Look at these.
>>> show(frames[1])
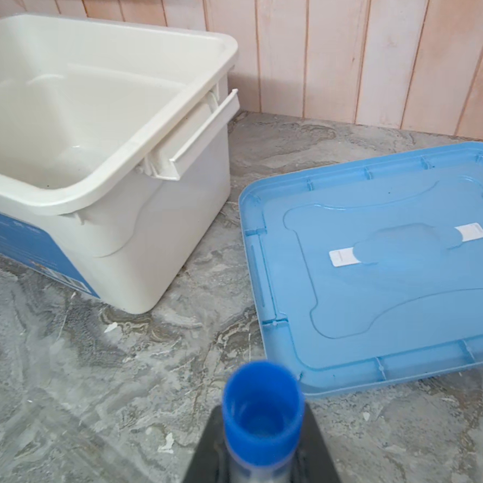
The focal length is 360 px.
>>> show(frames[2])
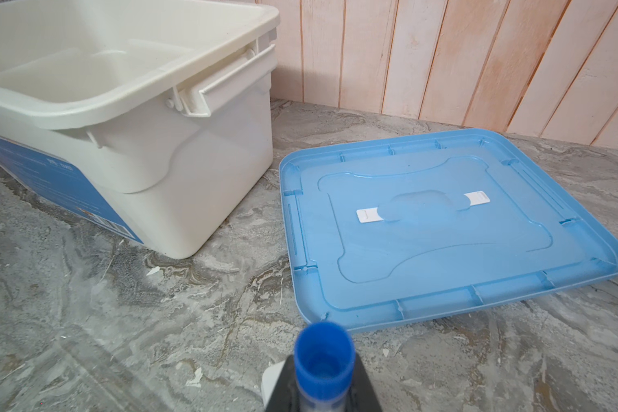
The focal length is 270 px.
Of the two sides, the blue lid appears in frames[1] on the right.
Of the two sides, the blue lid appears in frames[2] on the right.
